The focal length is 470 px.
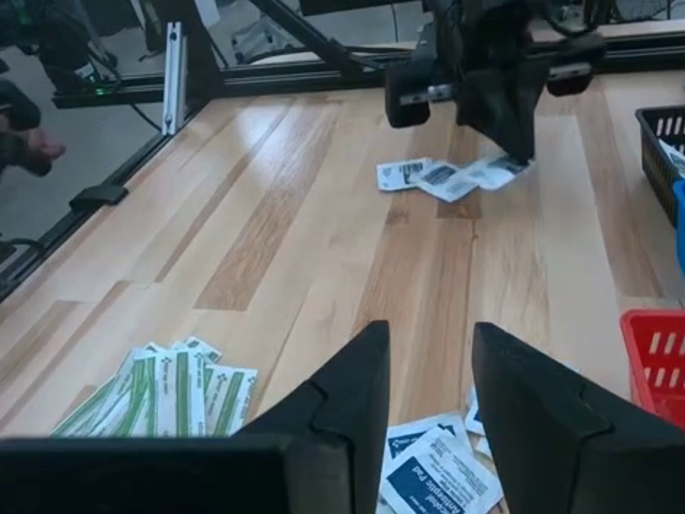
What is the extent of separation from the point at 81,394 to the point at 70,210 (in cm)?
27.4

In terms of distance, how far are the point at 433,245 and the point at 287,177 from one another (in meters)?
0.198

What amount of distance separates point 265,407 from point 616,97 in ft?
1.594

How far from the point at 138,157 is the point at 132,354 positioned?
1.139 ft

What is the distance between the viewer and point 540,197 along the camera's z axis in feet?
1.278

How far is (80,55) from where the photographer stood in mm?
759

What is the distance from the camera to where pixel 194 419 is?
286mm

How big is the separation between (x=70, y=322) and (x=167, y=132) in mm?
331

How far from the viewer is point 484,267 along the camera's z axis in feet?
1.122

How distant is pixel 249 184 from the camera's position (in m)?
0.503

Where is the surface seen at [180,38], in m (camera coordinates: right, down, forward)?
(-0.214, -0.291, 0.646)

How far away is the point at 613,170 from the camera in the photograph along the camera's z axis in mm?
397

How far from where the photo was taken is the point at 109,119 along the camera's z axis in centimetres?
72.1

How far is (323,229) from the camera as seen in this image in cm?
41.7

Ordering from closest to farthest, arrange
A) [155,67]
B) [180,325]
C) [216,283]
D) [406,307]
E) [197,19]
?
[406,307] < [180,325] < [216,283] < [197,19] < [155,67]

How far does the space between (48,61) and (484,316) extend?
78.9 centimetres

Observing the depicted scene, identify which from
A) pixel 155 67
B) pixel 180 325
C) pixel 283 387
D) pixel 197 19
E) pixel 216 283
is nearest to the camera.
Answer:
pixel 283 387

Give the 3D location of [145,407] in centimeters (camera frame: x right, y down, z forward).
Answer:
(-11.9, 9.2, 29.7)

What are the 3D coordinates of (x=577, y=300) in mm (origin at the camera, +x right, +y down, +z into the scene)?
(157, 29, 300)

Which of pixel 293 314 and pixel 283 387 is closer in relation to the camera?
pixel 283 387

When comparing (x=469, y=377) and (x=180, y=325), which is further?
(x=180, y=325)

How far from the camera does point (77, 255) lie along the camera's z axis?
1.528 ft

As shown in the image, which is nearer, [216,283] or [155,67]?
[216,283]
